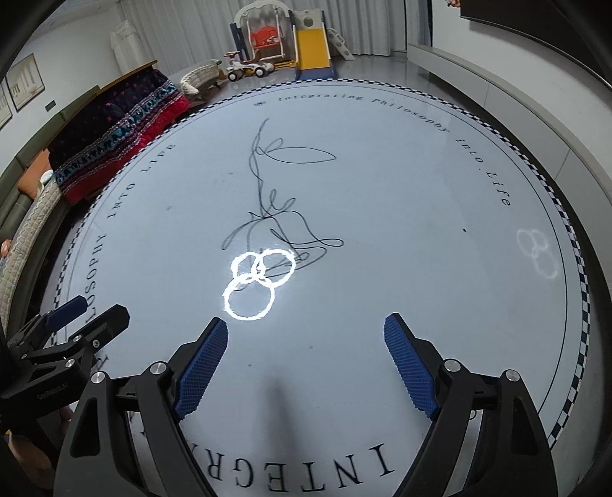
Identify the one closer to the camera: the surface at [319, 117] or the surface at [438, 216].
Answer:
the surface at [438, 216]
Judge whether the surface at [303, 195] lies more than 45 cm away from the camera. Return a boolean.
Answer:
false
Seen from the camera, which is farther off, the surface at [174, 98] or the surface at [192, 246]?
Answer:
the surface at [174, 98]
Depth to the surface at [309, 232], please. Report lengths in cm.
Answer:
19.7 cm
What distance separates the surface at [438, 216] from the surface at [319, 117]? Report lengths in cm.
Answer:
24.1 cm
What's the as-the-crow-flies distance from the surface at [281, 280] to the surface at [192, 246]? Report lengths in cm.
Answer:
10.1 cm
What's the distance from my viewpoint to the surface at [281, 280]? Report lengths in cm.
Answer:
17.6 cm
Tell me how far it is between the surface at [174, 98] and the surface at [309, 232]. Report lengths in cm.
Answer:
191.4 cm
